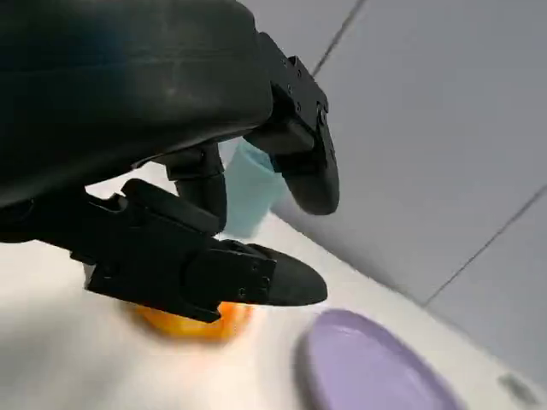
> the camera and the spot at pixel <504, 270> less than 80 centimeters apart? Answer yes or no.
Yes.
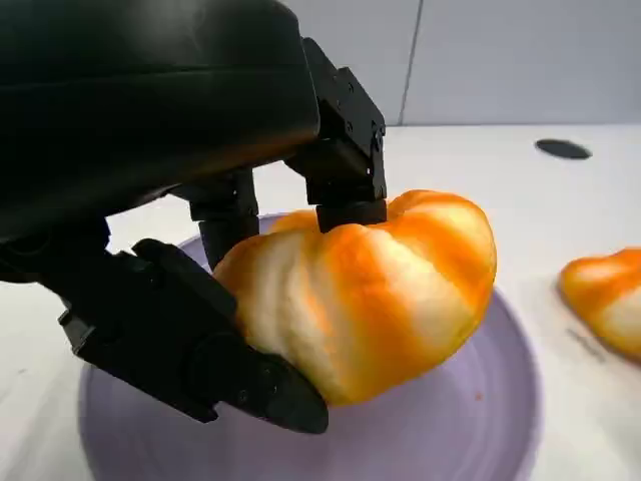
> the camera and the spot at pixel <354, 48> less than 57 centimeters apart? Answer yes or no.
Yes.
